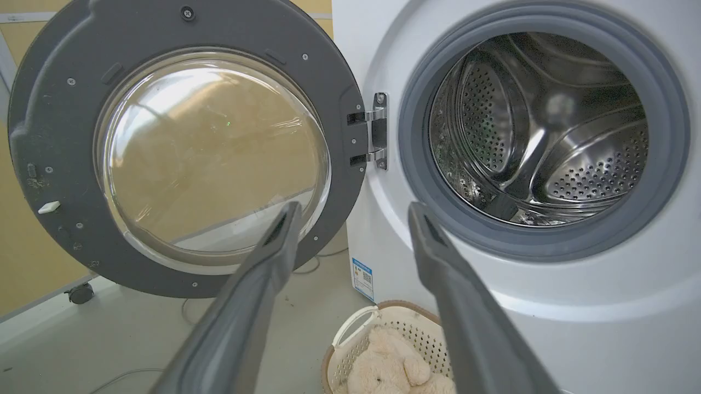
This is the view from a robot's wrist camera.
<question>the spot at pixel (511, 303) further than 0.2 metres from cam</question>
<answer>Yes</answer>
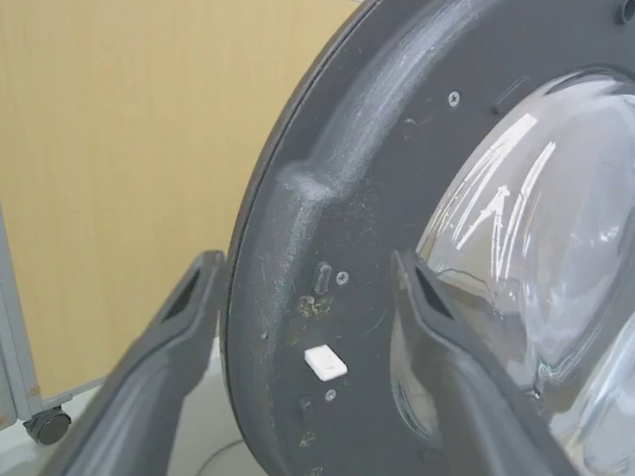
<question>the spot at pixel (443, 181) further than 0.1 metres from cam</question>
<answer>Yes</answer>
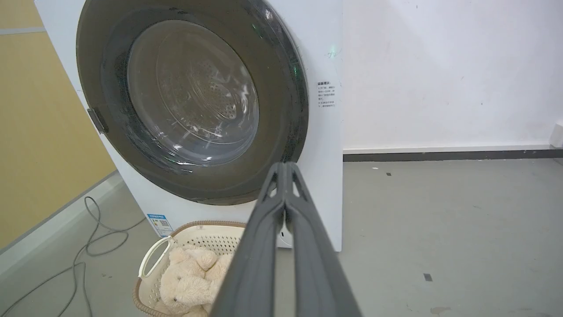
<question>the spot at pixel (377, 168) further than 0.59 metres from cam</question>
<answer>Yes</answer>
